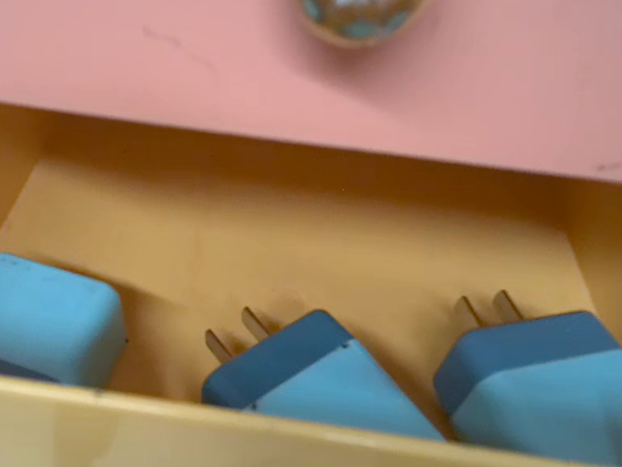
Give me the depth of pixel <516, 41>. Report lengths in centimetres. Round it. 9 centimetres.
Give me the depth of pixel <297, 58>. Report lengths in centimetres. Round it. 9 centimetres.
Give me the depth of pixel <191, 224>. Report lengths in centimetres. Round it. 18 centimetres.
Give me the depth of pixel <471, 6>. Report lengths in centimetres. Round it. 9 centimetres.
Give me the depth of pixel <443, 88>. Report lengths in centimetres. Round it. 9 centimetres.
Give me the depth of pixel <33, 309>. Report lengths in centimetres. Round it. 11 centimetres.
